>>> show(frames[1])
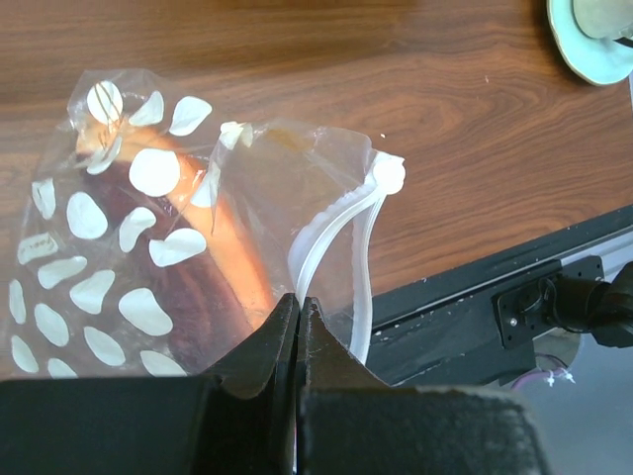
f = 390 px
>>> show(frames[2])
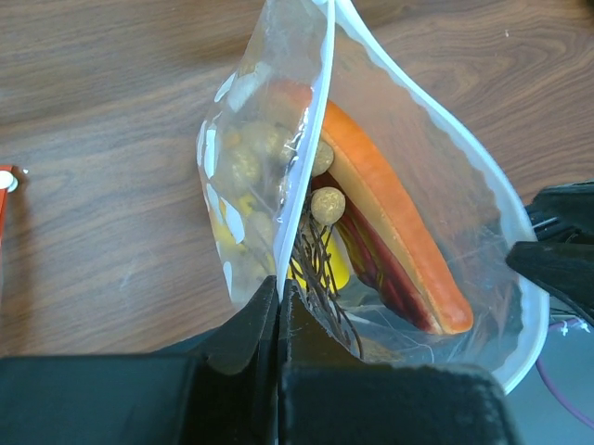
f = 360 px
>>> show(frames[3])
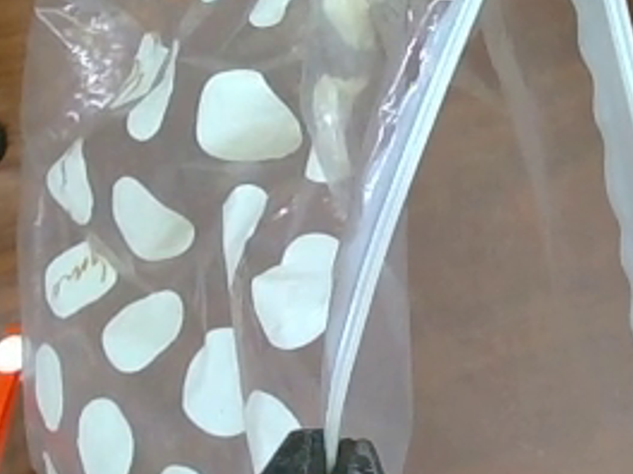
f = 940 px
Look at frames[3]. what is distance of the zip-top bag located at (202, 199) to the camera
304 mm
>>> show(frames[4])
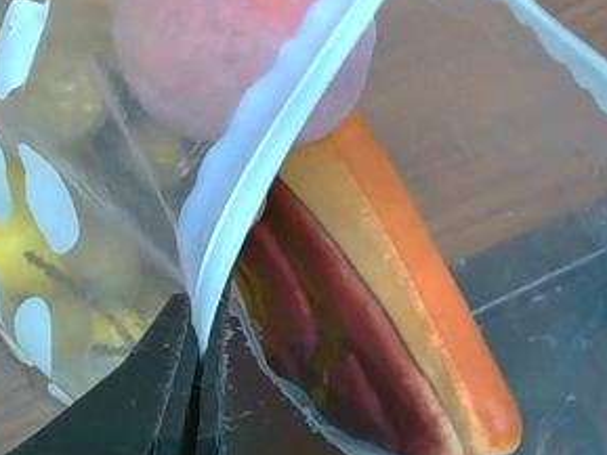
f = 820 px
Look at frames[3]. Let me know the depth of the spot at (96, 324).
306 mm
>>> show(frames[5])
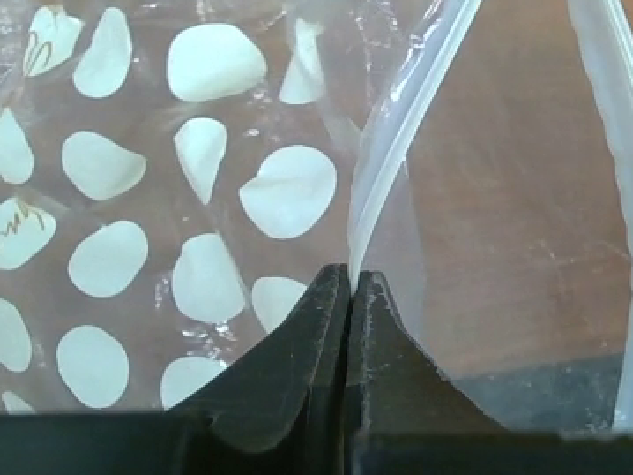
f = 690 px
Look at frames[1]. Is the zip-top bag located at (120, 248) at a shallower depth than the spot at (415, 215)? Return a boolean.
True
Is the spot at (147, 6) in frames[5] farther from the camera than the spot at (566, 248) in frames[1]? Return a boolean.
False
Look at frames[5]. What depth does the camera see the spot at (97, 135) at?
290 mm
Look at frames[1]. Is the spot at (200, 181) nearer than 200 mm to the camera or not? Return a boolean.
False
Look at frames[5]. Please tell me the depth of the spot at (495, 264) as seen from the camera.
337 mm
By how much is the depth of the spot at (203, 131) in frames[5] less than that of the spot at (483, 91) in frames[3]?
65 mm
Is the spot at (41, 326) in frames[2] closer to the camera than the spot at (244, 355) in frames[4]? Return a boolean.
False
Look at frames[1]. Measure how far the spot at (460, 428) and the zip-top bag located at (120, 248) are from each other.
289 mm
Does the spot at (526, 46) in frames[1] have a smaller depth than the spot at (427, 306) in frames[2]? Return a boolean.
False
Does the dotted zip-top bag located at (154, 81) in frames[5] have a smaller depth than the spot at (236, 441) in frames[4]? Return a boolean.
False
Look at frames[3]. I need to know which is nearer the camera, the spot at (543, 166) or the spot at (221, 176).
The spot at (221, 176)
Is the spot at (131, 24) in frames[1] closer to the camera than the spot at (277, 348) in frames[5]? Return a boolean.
False
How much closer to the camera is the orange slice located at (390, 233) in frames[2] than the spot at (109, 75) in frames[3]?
109 mm
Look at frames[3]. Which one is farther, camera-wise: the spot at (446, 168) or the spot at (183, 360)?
The spot at (446, 168)
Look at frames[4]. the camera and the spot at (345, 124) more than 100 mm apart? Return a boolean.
True
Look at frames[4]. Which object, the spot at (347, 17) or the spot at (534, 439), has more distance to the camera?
The spot at (534, 439)
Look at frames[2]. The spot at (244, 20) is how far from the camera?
331 mm
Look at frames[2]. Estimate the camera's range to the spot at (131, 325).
343 mm
